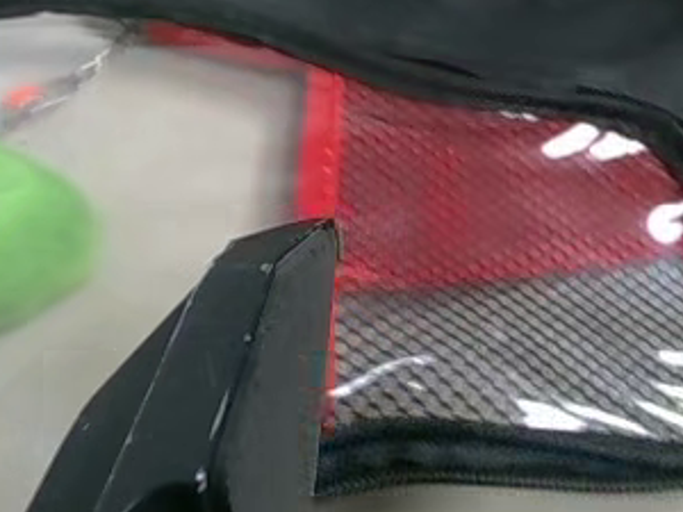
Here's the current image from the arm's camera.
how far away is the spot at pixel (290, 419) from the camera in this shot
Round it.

The spot at pixel (290, 419) sits 8 cm from the camera.

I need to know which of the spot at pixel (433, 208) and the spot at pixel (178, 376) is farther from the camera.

For the spot at pixel (433, 208) versus the spot at pixel (178, 376), the deeper object is the spot at pixel (433, 208).

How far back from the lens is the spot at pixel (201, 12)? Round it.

The distance from the camera to the spot at pixel (201, 12) is 27 cm.

